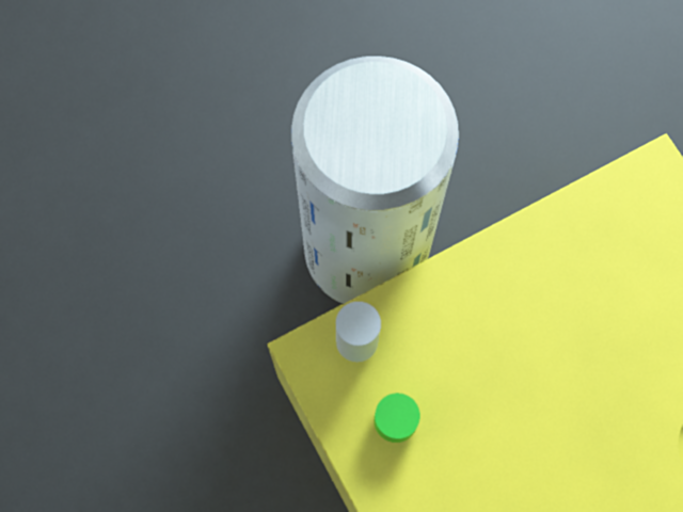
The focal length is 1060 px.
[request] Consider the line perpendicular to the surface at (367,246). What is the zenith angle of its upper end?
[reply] 90 deg
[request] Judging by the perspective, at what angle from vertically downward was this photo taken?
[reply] 17 deg
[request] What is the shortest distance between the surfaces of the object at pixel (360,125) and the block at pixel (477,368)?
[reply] 0.004 m
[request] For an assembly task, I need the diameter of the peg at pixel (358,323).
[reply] 0.015 m
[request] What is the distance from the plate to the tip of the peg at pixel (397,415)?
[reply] 0.013 m
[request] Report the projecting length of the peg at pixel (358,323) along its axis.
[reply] 0.028 m
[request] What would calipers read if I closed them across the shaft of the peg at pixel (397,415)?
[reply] 0.016 m
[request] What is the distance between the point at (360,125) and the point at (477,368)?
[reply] 0.102 m
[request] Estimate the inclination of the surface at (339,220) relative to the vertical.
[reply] 0 deg
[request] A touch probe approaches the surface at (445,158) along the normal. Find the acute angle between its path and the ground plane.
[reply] 46 deg
